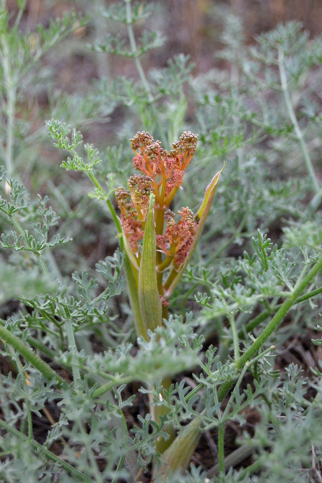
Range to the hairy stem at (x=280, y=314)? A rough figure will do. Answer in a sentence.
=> From where the picture was taken, the hairy stem at (x=280, y=314) is about 35 centimeters away.
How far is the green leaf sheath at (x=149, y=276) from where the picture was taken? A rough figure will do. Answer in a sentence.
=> Relative to the camera, the green leaf sheath at (x=149, y=276) sits at a depth of 37 centimeters.
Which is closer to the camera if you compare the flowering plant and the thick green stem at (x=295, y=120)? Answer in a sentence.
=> Of the two, the flowering plant and the thick green stem at (x=295, y=120), the one nearest the camera is the flowering plant.
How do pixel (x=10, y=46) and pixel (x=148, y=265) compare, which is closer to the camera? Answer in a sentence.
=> In the depth comparison of pixel (x=10, y=46) and pixel (x=148, y=265), the closer one is pixel (x=148, y=265).
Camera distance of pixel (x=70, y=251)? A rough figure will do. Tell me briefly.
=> The distance between the lens and pixel (x=70, y=251) is 60 centimeters.
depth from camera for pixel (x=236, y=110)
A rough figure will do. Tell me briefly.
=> The photo places pixel (x=236, y=110) at a depth of 52 centimeters.
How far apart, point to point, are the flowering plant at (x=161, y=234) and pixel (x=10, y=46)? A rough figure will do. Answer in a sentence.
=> The real-world distance between the flowering plant at (x=161, y=234) and pixel (x=10, y=46) is approximately 28 centimeters.
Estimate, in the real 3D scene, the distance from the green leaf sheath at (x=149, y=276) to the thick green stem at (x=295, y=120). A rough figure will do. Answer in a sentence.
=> Going straight from the green leaf sheath at (x=149, y=276) to the thick green stem at (x=295, y=120) covers 28 centimeters.
